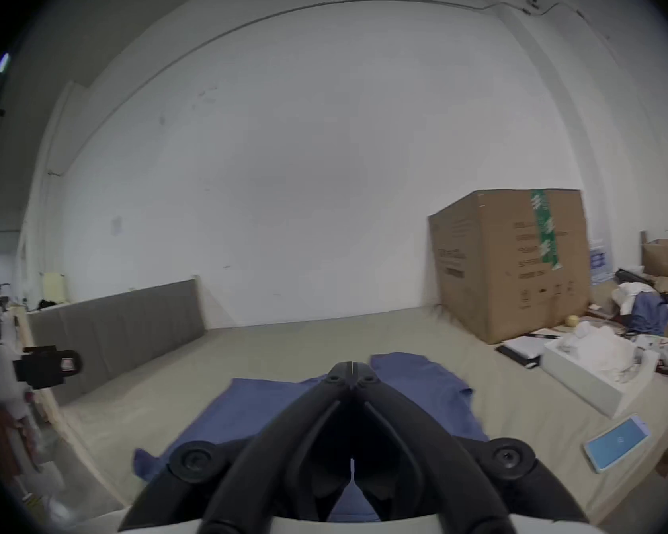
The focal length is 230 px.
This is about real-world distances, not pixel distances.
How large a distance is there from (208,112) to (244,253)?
1189 mm

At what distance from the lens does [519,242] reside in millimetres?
555

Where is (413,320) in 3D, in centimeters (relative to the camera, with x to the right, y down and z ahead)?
(36.3, 25.0, 98.5)

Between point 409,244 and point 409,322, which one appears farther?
point 409,244

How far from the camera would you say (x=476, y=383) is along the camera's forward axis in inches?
16.71

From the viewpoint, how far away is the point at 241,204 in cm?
132.8

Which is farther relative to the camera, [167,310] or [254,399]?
[167,310]

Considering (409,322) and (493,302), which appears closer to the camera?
(493,302)

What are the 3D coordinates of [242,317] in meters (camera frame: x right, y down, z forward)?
(-0.602, 0.327, 1.386)

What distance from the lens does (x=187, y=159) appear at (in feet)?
4.471

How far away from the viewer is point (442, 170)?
1149mm

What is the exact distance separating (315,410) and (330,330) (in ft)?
3.311

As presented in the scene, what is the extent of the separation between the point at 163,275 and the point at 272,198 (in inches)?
42.64

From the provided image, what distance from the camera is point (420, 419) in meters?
0.059

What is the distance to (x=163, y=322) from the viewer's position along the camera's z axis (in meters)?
1.005

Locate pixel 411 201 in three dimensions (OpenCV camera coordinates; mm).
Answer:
(432, -371, 1192)

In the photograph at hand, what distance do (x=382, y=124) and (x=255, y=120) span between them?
2.765ft

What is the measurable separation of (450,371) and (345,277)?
33.06 inches

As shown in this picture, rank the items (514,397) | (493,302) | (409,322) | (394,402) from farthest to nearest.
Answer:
(409,322) → (493,302) → (514,397) → (394,402)

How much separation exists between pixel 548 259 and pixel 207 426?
111.5 cm

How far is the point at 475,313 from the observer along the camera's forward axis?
2.293 ft

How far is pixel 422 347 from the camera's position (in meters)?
0.688

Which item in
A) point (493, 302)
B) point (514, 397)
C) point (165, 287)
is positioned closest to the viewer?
point (514, 397)
